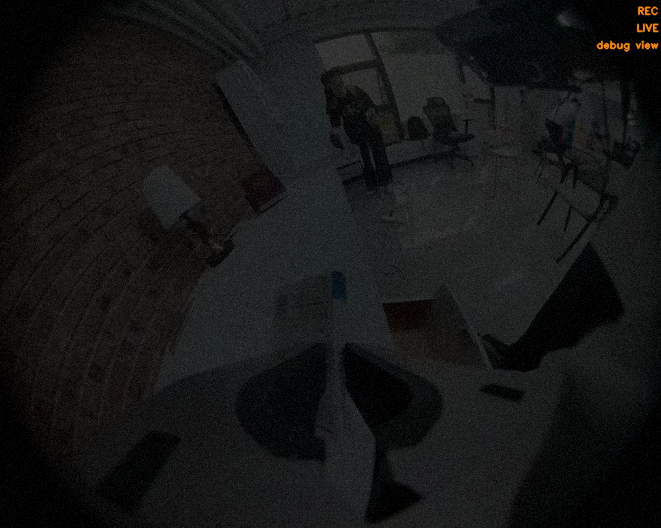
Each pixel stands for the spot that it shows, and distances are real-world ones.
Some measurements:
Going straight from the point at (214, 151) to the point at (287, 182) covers 74.6 centimetres.
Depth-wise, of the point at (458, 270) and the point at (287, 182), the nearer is the point at (458, 270).
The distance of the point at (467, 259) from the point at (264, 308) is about 127.5 centimetres.
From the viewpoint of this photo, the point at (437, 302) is 36.2 centimetres away.
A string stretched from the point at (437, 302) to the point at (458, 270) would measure 78.9 centimetres.
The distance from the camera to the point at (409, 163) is 235.0 centimetres.
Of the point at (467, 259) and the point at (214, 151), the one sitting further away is the point at (467, 259).
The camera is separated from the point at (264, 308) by 26.7 centimetres.
